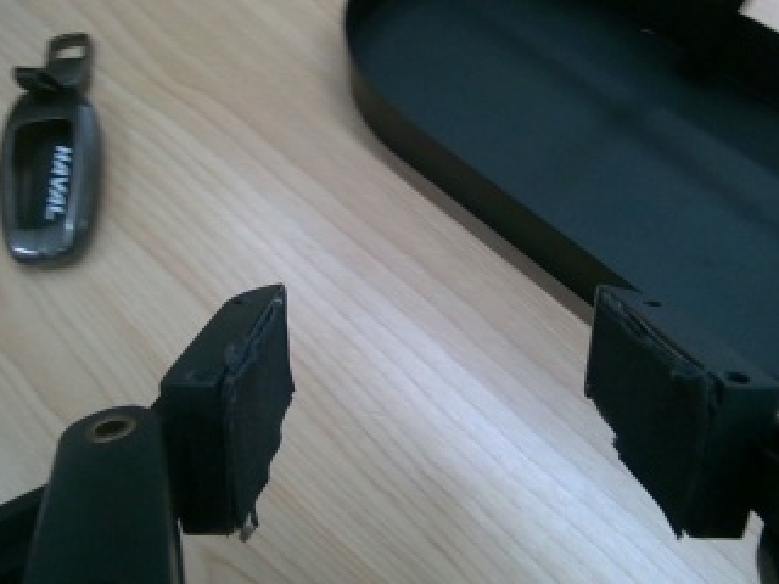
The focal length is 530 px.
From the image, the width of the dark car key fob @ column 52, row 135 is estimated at 3.9 cm.
